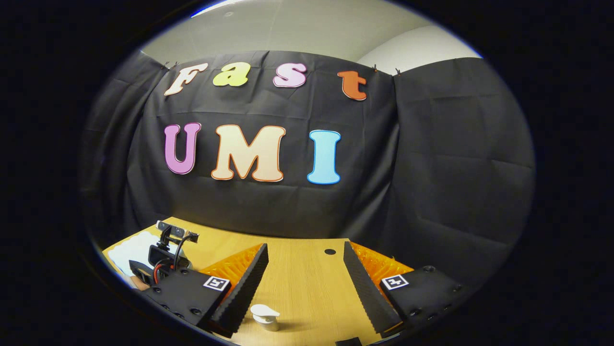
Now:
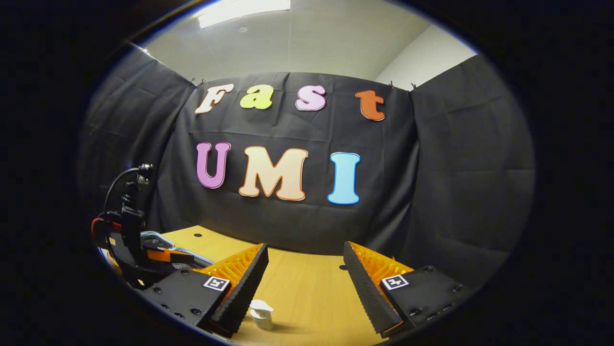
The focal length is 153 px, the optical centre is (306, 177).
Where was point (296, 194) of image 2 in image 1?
[273, 175]
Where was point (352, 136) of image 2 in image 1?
[332, 114]
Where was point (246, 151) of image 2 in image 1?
[218, 130]
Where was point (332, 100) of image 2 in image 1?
[313, 77]
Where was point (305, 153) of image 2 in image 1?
[282, 130]
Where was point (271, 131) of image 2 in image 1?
[246, 109]
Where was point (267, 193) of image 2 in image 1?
[242, 175]
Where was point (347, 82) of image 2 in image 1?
[329, 62]
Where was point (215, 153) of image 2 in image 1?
[184, 135]
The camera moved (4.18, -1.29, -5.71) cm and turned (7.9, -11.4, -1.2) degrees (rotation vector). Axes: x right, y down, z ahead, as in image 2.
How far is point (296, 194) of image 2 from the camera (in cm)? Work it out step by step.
Match in image 1: (273, 175)
Lens distortion: small
With the camera's turn undone = (273, 175) rotated by (-7.9, 11.4, 1.2) degrees = (304, 196)
Shift in x = 304 - 296 = 8 px, too small to triangulate
Estimated depth ~ 82.7 cm
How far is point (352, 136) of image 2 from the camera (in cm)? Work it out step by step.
Match in image 1: (332, 114)
Lens distortion: too large to triangulate
Estimated depth ~ 86.6 cm
